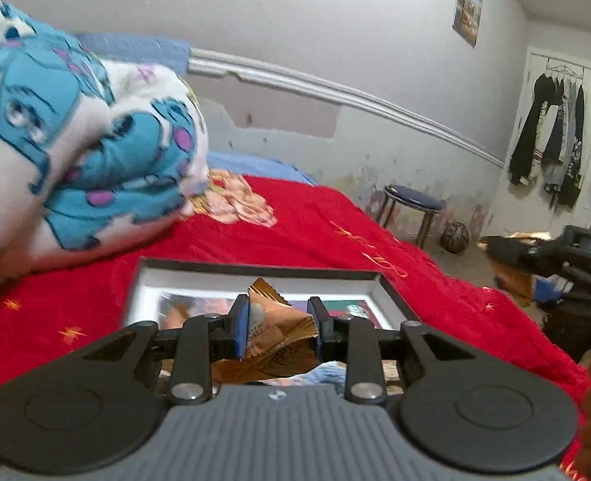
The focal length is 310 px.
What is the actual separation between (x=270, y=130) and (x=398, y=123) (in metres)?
0.776

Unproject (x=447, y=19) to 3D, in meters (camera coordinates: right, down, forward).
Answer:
(0.989, -1.364, 1.374)

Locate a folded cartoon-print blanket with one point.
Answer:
(55,152)

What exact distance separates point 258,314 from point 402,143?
174.8 cm

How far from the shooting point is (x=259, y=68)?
1.108m

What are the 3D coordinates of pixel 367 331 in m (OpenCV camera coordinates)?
(0.023, 0.029, 0.093)

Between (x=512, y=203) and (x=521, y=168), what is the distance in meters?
0.351

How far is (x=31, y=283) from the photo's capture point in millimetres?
260

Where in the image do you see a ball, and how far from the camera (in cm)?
(454, 236), 214.0 cm

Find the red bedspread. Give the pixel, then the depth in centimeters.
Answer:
(323, 229), 61.3 centimeters

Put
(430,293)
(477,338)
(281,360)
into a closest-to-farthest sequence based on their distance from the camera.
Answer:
1. (281,360)
2. (477,338)
3. (430,293)

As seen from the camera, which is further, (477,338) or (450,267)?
(450,267)

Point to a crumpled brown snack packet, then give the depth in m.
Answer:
[278, 332], 0.124 m

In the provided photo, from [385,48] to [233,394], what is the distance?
1.684 meters

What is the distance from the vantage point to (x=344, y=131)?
56.40 inches

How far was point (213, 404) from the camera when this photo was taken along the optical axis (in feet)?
0.185

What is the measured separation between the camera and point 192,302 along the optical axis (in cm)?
33.0

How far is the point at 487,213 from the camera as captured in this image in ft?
8.475

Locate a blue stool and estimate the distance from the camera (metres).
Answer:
(415, 197), 1.354 metres

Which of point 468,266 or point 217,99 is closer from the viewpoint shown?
point 217,99

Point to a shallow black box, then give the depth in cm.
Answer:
(392, 296), 40.1 cm

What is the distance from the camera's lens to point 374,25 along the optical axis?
121.7 centimetres

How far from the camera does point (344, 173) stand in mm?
1551
